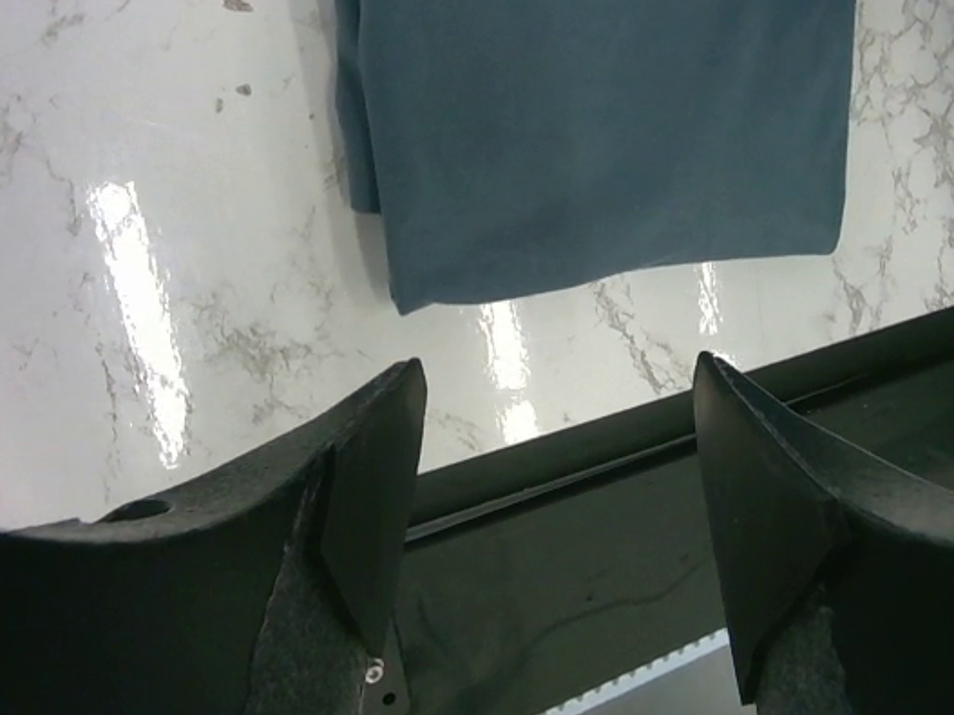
> How far must the arm move sideways so the gripper is aligned with the shirt at 591,66 (centimeters)? Use signs: + is right.
+1.5
> What distance separates the shirt at 591,66 from the camera (centimeters)?
32.8
